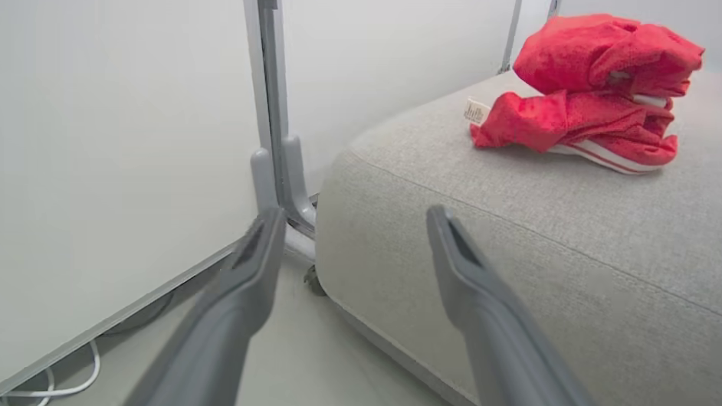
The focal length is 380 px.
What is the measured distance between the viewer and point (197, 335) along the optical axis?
2.71 inches

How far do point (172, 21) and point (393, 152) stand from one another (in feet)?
1.131

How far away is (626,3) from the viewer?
41.34 inches

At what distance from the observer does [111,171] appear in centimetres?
50.0

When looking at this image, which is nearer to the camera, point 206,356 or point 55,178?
point 206,356

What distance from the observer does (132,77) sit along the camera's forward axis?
0.478 metres

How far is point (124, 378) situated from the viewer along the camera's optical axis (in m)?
0.575

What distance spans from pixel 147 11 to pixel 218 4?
0.341 ft

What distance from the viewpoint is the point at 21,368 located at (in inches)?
19.52

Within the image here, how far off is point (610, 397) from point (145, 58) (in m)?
0.625

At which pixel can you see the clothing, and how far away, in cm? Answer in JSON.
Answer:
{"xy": [589, 94], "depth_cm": 34.9}

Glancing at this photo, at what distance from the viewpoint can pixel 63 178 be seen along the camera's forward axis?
45.8cm

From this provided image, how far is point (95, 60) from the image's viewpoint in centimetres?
43.9

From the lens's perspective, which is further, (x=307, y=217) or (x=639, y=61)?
(x=307, y=217)

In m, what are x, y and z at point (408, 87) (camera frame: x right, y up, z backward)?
(0.132, 0.314, -1.008)

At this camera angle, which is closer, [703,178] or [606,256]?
[606,256]

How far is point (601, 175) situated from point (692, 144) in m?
0.154

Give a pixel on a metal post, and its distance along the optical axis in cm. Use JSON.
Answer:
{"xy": [267, 78], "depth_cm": 66.0}

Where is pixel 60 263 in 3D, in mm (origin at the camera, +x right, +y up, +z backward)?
(-395, -81, -492)
